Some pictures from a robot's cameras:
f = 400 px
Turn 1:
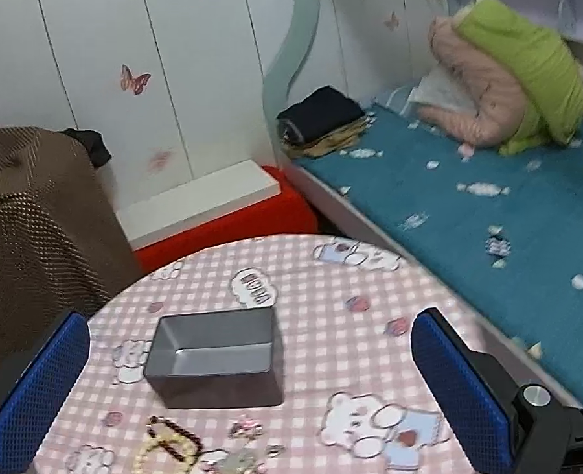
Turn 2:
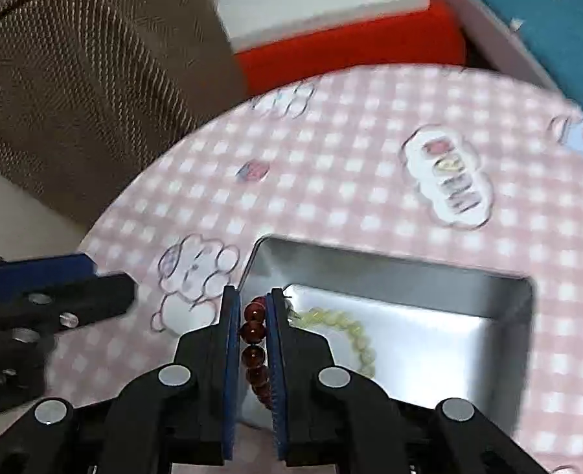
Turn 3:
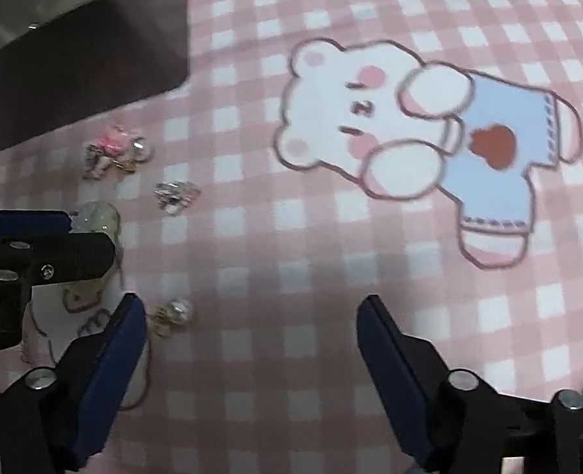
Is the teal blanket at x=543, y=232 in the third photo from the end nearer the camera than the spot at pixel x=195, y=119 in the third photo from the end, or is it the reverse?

the teal blanket at x=543, y=232 in the third photo from the end

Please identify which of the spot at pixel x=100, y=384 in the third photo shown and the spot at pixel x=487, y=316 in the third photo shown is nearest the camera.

the spot at pixel x=100, y=384 in the third photo shown

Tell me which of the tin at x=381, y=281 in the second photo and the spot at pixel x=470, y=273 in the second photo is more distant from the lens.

the tin at x=381, y=281 in the second photo

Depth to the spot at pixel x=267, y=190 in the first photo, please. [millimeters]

1491 mm

